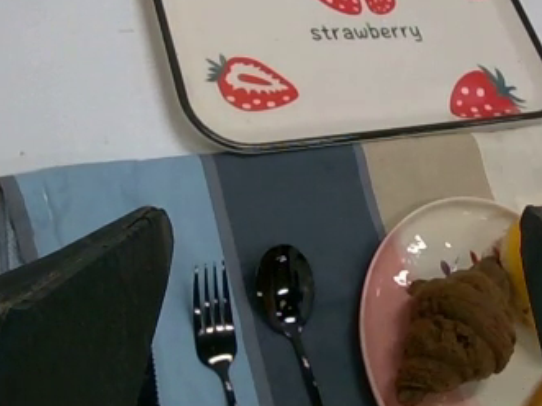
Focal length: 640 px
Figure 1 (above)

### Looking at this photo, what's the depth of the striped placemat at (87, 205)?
0.392 m.

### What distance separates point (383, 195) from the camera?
0.462 m.

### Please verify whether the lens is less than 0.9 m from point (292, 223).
Yes.

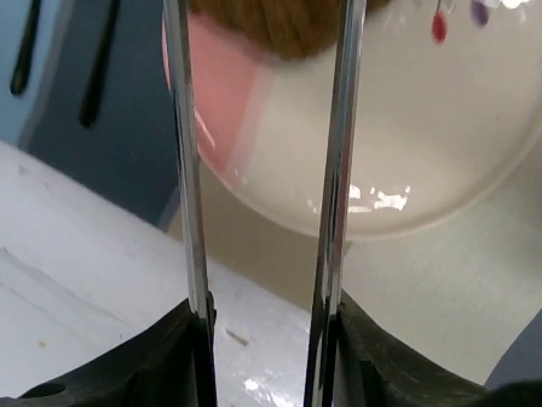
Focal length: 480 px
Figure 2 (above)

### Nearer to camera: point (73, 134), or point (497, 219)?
Point (497, 219).

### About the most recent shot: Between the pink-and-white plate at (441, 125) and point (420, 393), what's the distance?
0.207 m.

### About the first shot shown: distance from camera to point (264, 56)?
0.483 m.

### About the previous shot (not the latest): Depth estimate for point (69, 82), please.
0.430 m.

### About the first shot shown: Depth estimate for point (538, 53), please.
0.572 m.

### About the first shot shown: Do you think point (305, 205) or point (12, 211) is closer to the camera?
Point (12, 211).

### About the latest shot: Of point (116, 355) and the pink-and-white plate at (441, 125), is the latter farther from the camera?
Yes.

